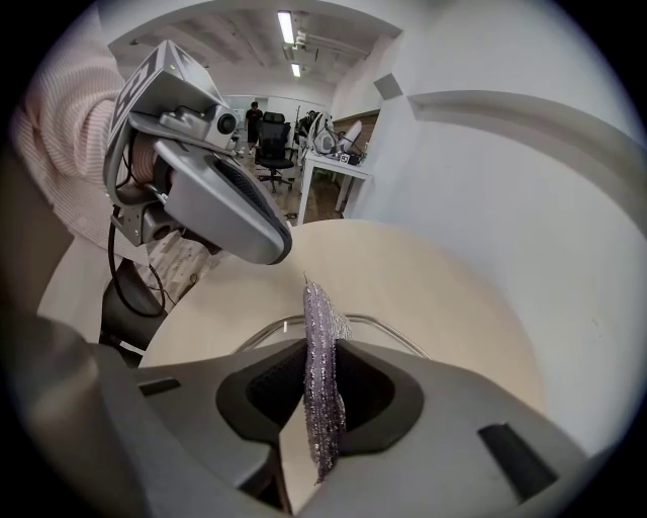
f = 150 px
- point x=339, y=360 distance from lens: 9 centimeters
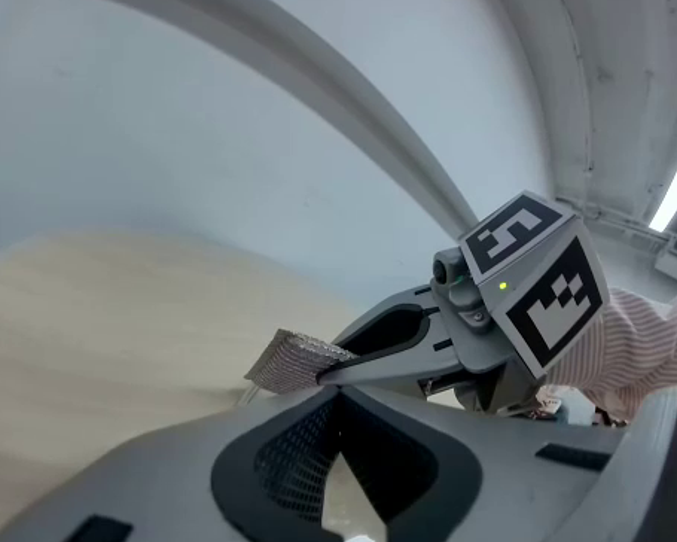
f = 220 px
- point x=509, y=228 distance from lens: 11 centimeters
